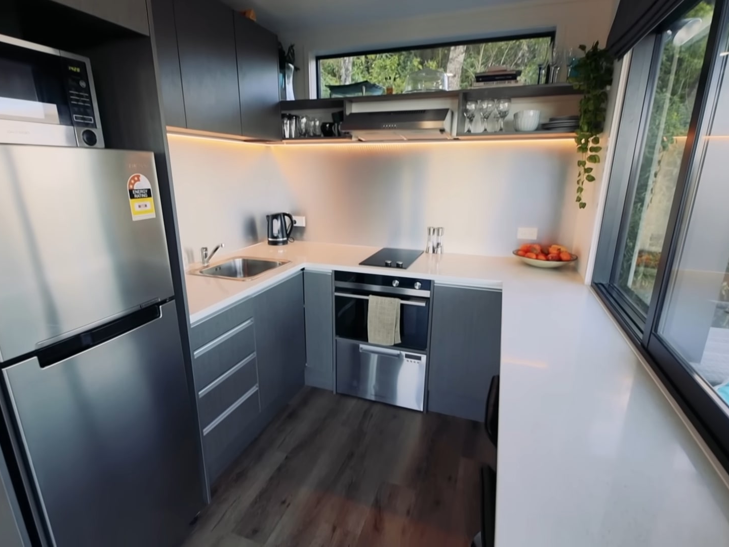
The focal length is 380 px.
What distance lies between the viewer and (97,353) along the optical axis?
1138mm

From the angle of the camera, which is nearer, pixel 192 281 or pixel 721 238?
pixel 721 238

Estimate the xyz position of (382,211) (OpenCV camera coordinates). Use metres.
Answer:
(0.13, -0.48, 2.91)

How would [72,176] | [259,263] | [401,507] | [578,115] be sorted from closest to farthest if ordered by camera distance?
[72,176], [401,507], [578,115], [259,263]

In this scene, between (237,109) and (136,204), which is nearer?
(136,204)

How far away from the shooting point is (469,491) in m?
1.87

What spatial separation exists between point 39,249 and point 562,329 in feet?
5.85

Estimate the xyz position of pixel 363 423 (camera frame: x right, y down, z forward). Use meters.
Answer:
(-0.01, 0.94, 2.36)

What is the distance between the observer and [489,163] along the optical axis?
2602 mm

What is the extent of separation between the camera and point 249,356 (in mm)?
2034

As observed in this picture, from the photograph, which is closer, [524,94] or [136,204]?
[136,204]

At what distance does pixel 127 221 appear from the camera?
119cm

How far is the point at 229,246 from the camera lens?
270 cm

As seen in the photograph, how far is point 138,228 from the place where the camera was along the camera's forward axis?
4.05 feet

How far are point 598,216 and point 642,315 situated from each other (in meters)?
0.67

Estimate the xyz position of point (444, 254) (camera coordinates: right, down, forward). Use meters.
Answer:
(0.59, -0.14, 2.80)

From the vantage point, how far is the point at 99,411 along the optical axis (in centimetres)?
117

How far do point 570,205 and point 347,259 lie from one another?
152 cm

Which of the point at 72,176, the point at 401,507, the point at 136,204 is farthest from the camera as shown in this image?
the point at 401,507

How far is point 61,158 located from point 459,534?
2.00 metres

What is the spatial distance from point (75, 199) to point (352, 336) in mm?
1781

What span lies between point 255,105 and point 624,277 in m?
2.32

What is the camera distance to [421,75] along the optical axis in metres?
2.45
